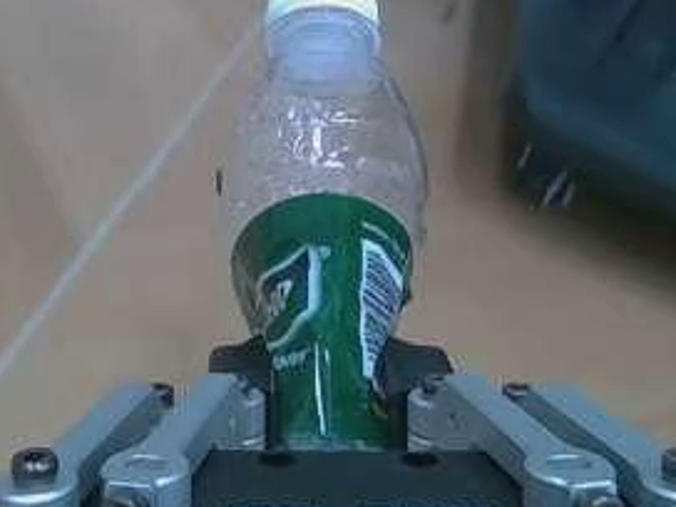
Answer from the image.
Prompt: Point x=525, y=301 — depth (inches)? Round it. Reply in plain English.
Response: 21 in or so.

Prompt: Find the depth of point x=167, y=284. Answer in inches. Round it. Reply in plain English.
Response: Looks like 16 in.

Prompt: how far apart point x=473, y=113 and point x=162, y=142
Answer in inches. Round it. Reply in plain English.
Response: Roughly 10 in in a straight line.

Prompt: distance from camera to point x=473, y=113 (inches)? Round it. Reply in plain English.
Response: Roughly 26 in from the viewpoint.

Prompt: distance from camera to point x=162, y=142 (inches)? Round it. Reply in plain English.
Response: Close to 19 in.

